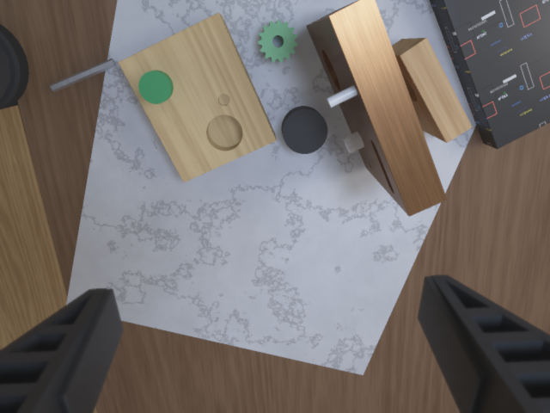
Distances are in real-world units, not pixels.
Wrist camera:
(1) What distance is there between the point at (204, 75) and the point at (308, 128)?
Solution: 113 millimeters
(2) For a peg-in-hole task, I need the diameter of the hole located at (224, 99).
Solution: 11 millimeters
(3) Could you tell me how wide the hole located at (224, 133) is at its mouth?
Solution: 35 millimeters
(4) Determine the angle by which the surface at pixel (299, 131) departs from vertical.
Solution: 90°
